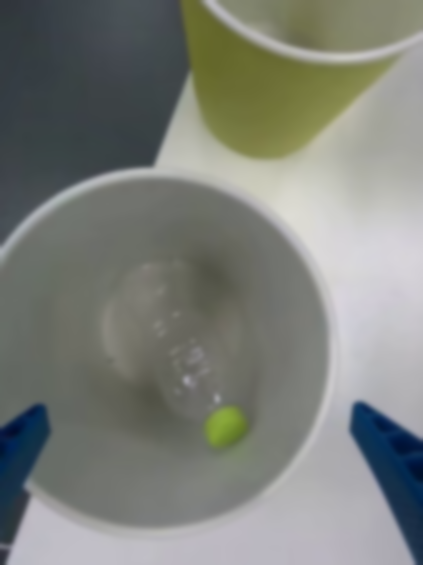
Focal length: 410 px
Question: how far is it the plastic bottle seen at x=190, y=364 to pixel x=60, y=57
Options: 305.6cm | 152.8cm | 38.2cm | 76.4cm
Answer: 38.2cm

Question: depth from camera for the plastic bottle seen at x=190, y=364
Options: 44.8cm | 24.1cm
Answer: 44.8cm

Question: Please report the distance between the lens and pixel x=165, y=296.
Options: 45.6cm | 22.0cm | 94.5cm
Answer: 45.6cm

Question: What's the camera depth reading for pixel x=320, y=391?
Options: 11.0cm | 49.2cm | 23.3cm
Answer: 23.3cm

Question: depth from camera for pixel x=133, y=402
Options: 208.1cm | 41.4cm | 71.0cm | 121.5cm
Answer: 41.4cm

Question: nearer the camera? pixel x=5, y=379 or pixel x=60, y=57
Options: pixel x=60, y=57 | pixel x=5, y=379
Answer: pixel x=5, y=379

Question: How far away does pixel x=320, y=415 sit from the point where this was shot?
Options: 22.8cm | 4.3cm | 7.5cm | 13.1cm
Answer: 22.8cm

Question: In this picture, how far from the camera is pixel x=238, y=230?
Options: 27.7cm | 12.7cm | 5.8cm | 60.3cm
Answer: 27.7cm

